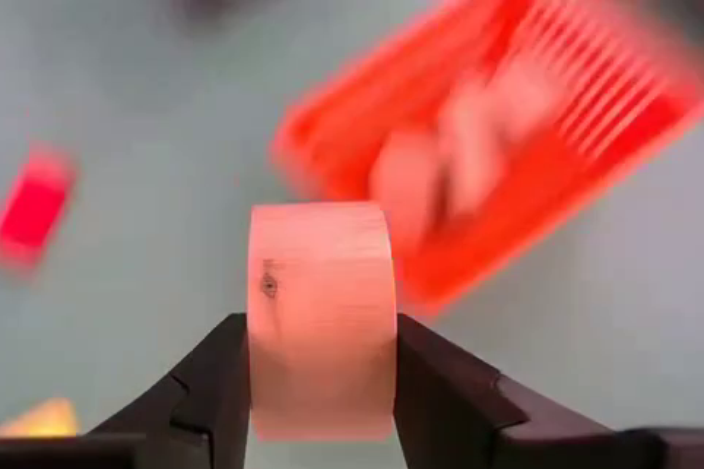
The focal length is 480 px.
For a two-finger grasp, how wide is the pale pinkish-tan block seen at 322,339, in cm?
3.0
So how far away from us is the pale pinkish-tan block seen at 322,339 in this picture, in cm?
9.5
